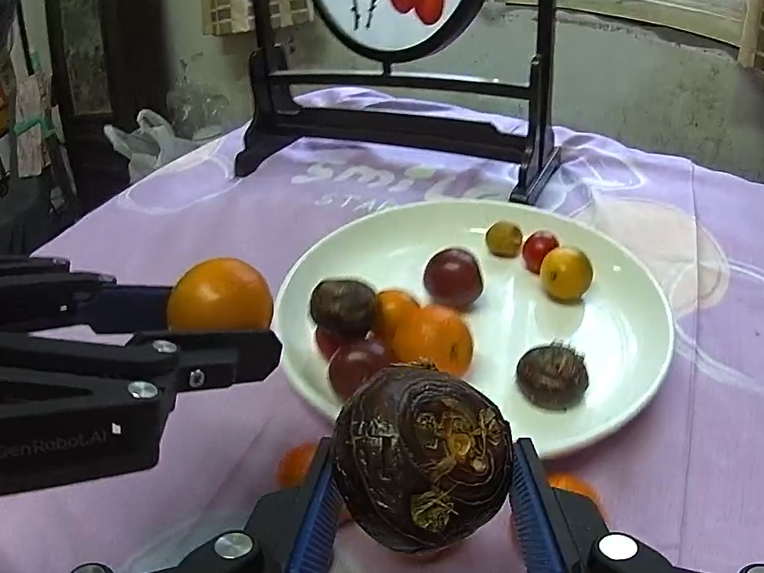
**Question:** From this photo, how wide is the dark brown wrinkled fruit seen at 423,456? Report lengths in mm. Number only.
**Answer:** 41

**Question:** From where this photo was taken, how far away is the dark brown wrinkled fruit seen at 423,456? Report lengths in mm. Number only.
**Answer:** 101

